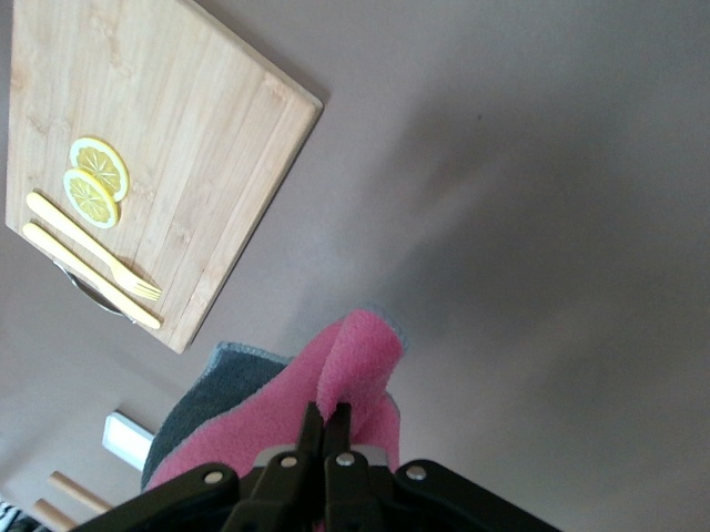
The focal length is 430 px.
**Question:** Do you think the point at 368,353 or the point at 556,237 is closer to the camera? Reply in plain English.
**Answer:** The closer one is the point at 368,353.

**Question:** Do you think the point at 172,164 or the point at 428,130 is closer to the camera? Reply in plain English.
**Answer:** The closer one is the point at 428,130.

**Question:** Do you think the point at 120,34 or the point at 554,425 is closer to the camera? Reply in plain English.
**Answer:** The closer one is the point at 120,34.

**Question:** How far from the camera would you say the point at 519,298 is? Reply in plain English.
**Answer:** I'd estimate 31.7 cm.

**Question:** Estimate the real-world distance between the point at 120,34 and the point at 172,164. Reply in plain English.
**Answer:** Roughly 9.4 cm.

